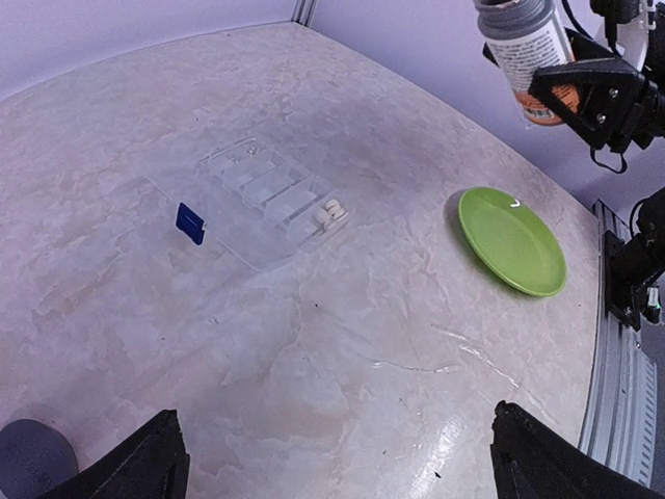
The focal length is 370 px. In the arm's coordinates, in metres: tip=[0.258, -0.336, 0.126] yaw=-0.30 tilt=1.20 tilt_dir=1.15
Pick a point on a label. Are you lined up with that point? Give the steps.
Label: at (521, 56)
Where the gripper would land, going straight down: (277, 474)
Offset right in the picture ≈ 0.095 m
Offset up in the picture ≈ 0.177 m
Picture right, in the arm's axes = (cos(yaw), sin(yaw)) = (cos(-0.30), sin(-0.30)) = (0.955, -0.296)
Picture up, in the arm's axes = (-sin(yaw), cos(yaw)) = (0.296, 0.955)
Move = offset right × picture right + offset up × picture up = 0.095 × (0.955, -0.296) + 0.177 × (0.296, 0.955) = (0.143, 0.141) m
New position = tip + move = (0.258, -0.336) + (0.143, 0.141) = (0.401, -0.195) m
Distance to move = √(0.143² + 0.141²) = 0.201 m
Lined up (within 0.02 m)? 0.201 ≥ 0.02, so no
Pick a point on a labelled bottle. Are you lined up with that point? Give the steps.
Labelled bottle: at (523, 31)
Where the gripper would land, going straight down: (277, 474)
Offset right in the picture ≈ 0.086 m
Offset up in the picture ≈ 0.174 m
Picture right, in the arm's axes = (cos(yaw), sin(yaw)) = (cos(-0.30), sin(-0.30)) = (0.955, -0.296)
Picture up, in the arm's axes = (-sin(yaw), cos(yaw)) = (0.296, 0.955)
Move = offset right × picture right + offset up × picture up = 0.086 × (0.955, -0.296) + 0.174 × (0.296, 0.955) = (0.134, 0.141) m
New position = tip + move = (0.258, -0.336) + (0.134, 0.141) = (0.392, -0.195) m
Distance to move = √(0.134² + 0.141²) = 0.195 m
Lined up (within 0.02 m)? 0.195 ≥ 0.02, so no
